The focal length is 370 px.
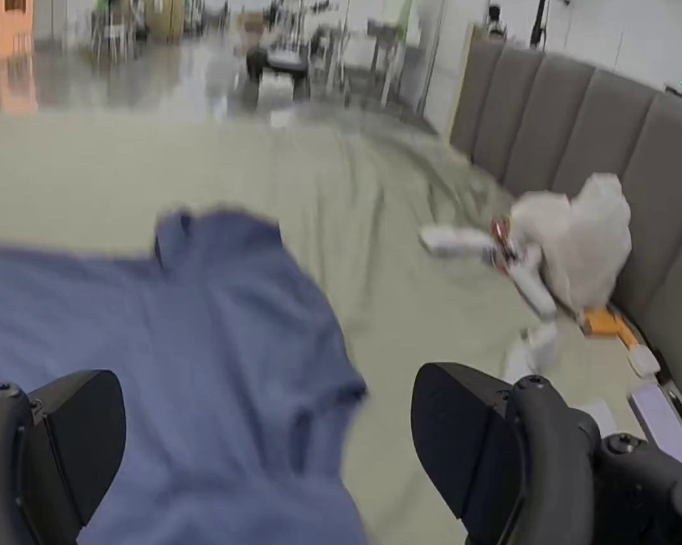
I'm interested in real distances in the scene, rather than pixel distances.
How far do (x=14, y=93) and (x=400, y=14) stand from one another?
4214 millimetres

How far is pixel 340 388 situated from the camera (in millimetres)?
342

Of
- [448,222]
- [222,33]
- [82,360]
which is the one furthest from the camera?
[222,33]

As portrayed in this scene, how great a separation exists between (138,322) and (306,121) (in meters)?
2.701

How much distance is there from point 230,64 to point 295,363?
5.039m

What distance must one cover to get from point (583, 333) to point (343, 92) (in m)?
3.899

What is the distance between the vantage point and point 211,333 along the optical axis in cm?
36.7

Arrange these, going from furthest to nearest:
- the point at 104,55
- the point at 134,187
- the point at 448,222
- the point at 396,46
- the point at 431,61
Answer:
the point at 104,55 → the point at 396,46 → the point at 431,61 → the point at 448,222 → the point at 134,187

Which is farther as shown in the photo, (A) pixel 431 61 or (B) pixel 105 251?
(A) pixel 431 61

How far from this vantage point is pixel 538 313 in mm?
509

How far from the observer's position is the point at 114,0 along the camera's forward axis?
3854mm

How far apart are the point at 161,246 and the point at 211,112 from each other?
2663 millimetres

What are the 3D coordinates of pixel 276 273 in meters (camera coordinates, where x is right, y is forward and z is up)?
(-0.079, 0.451, -0.002)

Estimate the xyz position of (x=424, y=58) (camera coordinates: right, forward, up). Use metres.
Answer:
(0.903, 3.125, 2.040)

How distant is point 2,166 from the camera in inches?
19.65

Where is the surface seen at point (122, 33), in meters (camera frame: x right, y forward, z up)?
(-3.109, 3.824, 3.409)

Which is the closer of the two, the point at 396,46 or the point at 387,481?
the point at 387,481

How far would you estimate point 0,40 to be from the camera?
3.579m

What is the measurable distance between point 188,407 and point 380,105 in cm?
378.8

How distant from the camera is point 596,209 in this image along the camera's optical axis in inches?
18.30

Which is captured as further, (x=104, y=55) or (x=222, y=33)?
(x=222, y=33)

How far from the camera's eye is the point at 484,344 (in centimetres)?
44.2

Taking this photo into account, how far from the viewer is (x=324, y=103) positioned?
3.301 meters
